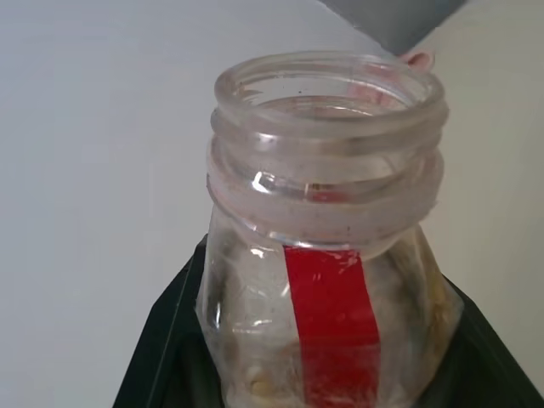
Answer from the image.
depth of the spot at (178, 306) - 0.067 m
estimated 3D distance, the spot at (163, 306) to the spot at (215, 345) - 0.014 m
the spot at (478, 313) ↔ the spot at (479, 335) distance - 0.007 m
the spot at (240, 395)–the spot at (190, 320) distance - 0.017 m
